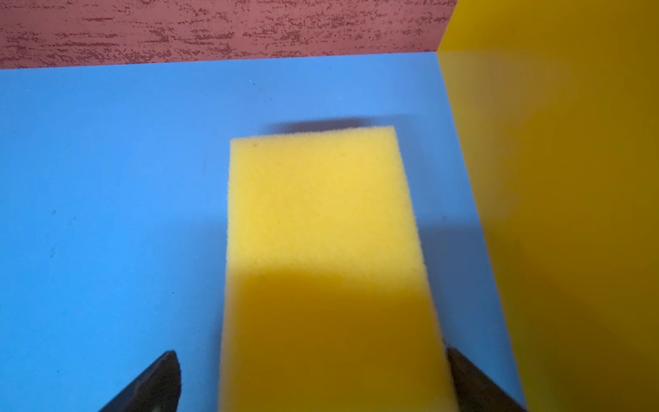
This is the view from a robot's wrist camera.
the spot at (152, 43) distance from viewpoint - 33.5 cm.
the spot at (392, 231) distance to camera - 10.2 cm.
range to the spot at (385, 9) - 32.1 cm.
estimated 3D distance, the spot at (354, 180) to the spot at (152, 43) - 37.5 cm.
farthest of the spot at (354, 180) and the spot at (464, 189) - The spot at (464, 189).
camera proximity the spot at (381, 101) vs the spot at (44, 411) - The spot at (44, 411).
